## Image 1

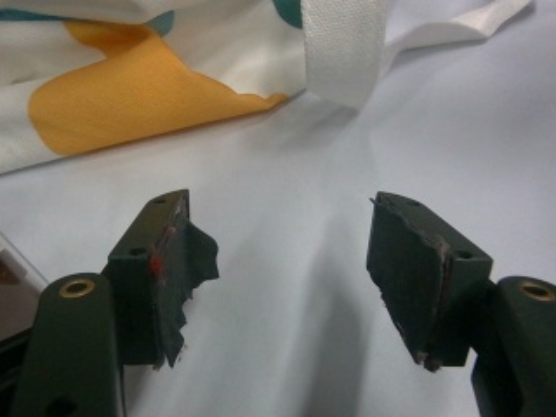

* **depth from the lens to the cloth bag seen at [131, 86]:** 0.129 m.
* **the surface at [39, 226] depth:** 0.127 m.
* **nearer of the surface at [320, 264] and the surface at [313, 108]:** The surface at [320, 264].
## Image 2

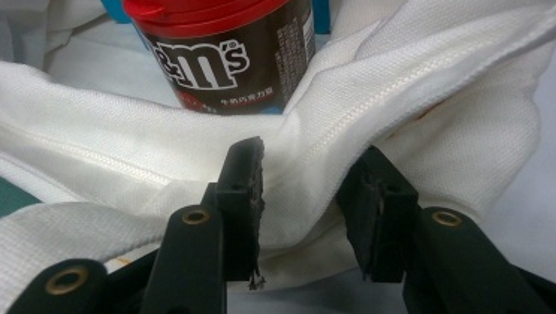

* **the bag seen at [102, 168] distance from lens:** 0.120 m.
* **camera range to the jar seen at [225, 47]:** 0.098 m.
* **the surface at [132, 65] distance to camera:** 0.196 m.
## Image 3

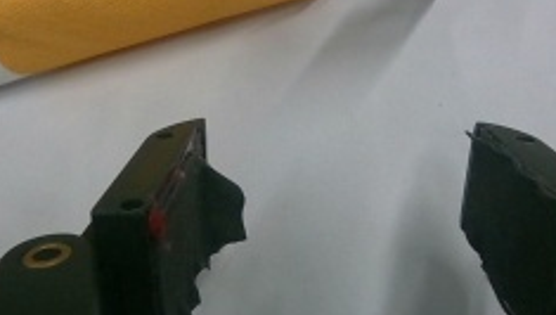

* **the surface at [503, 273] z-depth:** 0.084 m.
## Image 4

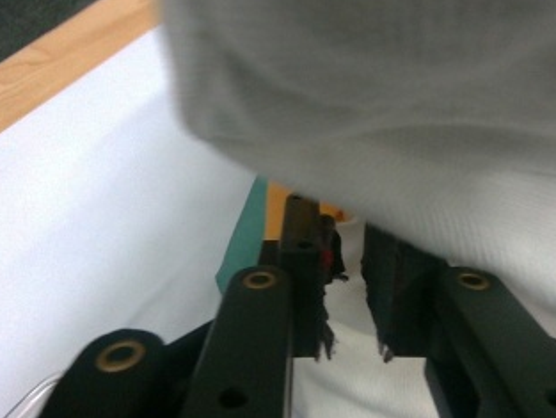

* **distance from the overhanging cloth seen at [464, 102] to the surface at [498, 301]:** 0.040 m.
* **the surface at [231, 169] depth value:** 0.210 m.
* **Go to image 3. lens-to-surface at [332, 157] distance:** 0.132 m.
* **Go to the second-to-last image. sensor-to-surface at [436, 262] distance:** 0.115 m.
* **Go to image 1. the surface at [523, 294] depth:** 0.068 m.
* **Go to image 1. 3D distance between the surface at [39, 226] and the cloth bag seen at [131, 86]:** 0.060 m.
